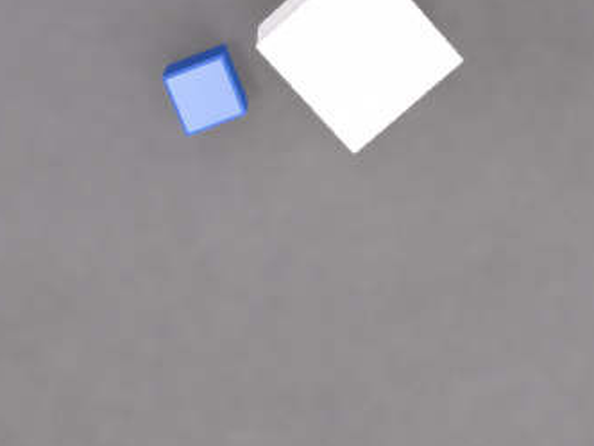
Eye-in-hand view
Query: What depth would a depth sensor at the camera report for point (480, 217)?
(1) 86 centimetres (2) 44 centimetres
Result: (2) 44 centimetres
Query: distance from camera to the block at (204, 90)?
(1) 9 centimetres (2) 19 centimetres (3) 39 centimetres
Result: (3) 39 centimetres
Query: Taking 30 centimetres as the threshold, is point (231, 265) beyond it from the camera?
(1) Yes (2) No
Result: (1) Yes
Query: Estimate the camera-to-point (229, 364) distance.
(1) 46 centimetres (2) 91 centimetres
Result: (1) 46 centimetres
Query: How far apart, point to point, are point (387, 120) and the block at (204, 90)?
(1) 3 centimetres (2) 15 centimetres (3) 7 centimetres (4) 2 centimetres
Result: (3) 7 centimetres
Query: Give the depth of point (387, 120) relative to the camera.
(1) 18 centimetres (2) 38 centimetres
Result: (2) 38 centimetres
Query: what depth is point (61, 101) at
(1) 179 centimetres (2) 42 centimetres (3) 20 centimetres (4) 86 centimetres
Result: (2) 42 centimetres
